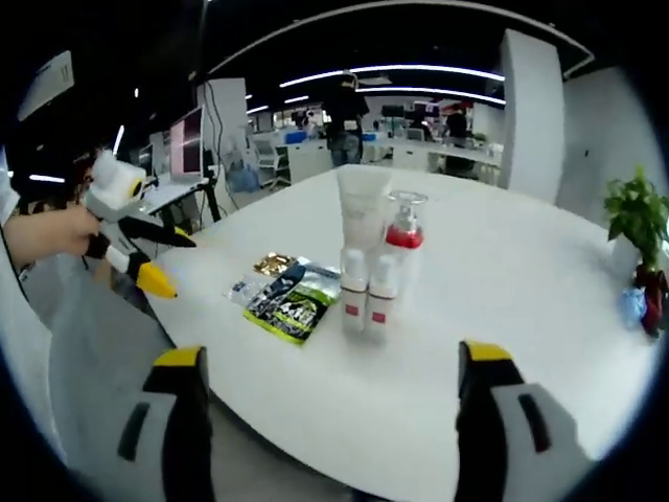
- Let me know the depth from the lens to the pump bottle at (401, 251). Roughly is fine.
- roughly 211 millimeters
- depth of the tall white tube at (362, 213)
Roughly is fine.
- roughly 226 millimeters
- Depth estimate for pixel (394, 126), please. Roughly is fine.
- roughly 4251 millimeters
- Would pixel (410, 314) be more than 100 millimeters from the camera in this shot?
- yep
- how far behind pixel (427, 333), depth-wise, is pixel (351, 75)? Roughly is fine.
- roughly 1566 millimeters
